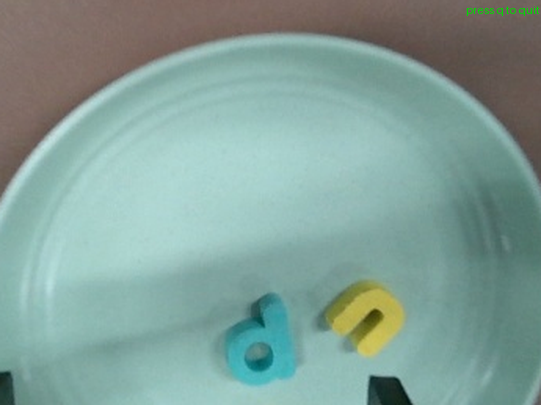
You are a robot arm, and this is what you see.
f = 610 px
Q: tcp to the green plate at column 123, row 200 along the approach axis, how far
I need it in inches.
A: Around 1.9 inches forward.
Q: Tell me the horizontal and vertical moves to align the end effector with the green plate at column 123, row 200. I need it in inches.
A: Move the gripper 1.1 inches to the left and 1.7 inches up.
